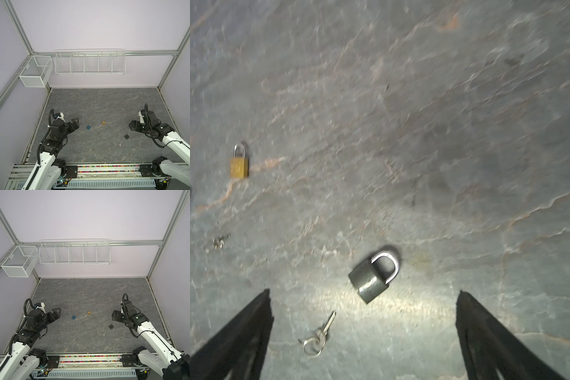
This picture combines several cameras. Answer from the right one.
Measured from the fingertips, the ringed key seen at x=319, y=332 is 180 millimeters away.
